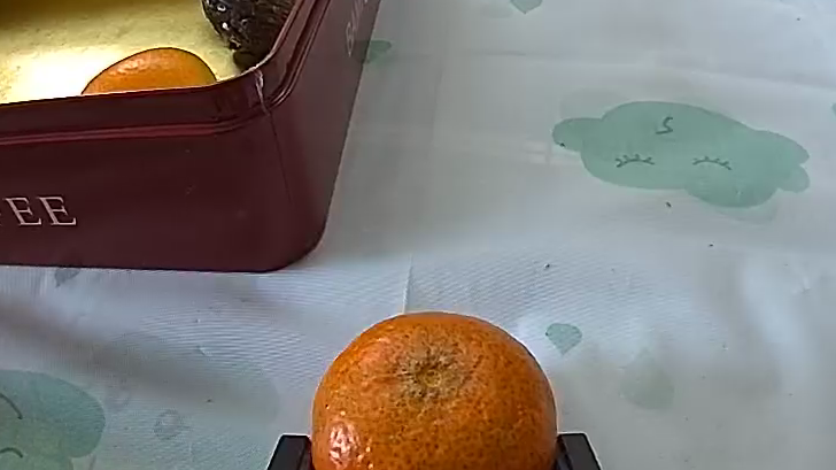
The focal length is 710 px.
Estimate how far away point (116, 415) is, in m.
0.14
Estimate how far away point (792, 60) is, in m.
0.22
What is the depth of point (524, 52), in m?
0.22
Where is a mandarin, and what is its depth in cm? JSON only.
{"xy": [435, 434], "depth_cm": 10.2}
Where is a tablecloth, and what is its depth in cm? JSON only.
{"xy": [835, 209], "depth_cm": 17.0}
